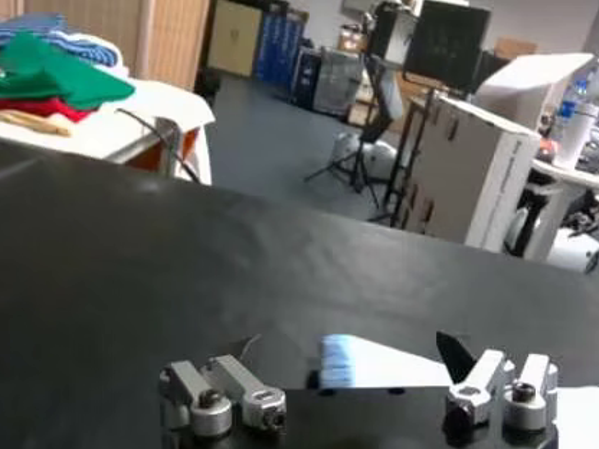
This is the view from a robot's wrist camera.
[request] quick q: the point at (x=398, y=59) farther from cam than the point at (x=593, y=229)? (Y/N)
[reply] Y
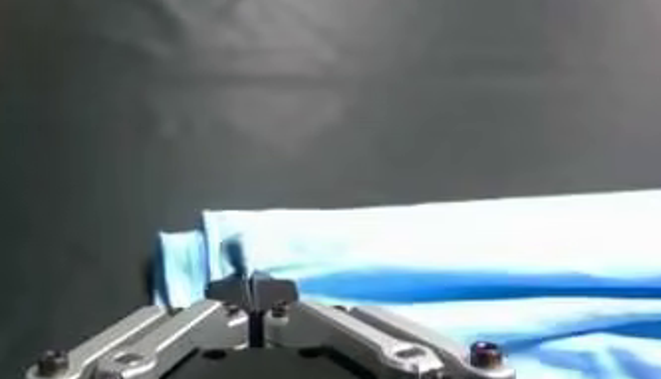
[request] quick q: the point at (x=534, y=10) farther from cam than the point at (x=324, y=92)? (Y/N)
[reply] Y
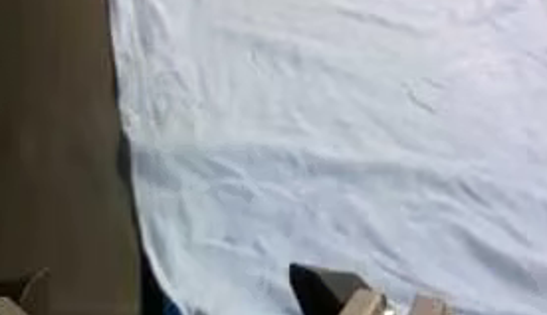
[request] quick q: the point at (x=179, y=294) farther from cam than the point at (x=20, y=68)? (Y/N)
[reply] N
